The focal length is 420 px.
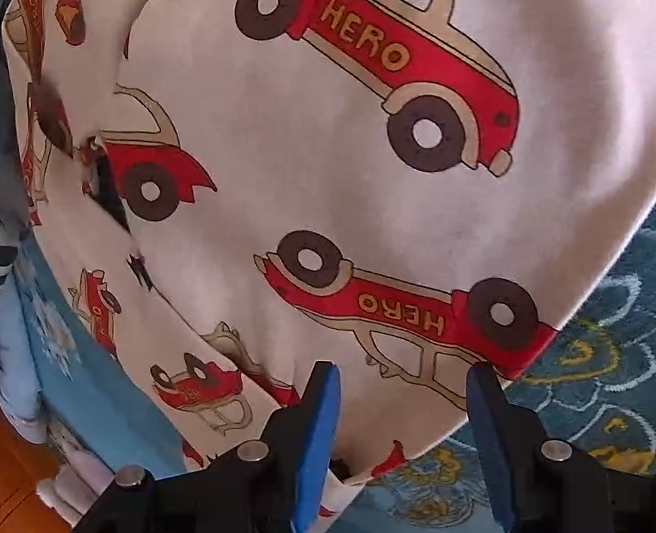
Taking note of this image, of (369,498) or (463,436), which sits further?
(369,498)

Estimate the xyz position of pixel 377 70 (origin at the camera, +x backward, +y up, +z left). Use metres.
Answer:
(-0.108, 0.055, -0.012)

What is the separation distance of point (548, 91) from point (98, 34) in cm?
17.7

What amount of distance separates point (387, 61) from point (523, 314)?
0.290ft

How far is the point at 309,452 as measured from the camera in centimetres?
8.4

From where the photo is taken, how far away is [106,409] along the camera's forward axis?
0.414m

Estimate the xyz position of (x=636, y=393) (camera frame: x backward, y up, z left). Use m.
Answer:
(-0.120, -0.050, -0.115)

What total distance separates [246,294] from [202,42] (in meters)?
0.101

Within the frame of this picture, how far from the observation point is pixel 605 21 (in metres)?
0.070

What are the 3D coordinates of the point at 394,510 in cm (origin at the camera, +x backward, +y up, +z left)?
(-22.5, -15.2, -3.5)

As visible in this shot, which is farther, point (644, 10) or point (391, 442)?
point (391, 442)

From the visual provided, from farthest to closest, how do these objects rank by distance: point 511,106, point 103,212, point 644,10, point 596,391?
point 103,212 → point 596,391 → point 511,106 → point 644,10

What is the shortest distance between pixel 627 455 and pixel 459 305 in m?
0.108

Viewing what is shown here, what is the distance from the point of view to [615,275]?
10.7 centimetres

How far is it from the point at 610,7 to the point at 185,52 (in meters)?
0.133

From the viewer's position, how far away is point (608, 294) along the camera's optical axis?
111 mm

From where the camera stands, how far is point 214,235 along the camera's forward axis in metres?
0.163

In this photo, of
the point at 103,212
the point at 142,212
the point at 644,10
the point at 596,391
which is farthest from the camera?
the point at 103,212

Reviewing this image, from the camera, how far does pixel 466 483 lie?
0.185m

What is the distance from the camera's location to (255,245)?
15.7 cm

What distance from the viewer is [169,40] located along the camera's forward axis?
0.424ft

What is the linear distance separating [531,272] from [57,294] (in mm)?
393

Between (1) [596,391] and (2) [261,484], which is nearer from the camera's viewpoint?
(2) [261,484]
